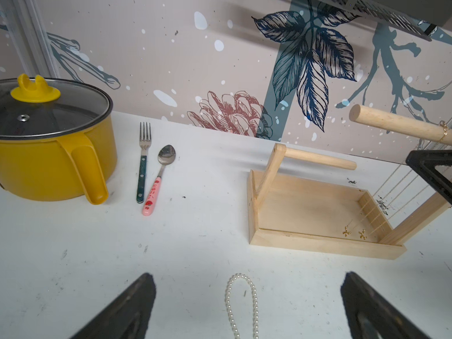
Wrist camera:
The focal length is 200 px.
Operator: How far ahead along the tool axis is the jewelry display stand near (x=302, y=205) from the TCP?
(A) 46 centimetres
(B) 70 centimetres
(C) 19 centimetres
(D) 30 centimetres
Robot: D
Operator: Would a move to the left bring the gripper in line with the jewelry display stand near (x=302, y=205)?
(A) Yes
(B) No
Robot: B
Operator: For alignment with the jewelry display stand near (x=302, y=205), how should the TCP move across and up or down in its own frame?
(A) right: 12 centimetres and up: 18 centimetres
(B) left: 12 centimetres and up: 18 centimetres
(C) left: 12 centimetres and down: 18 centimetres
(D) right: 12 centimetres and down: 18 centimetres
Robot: D
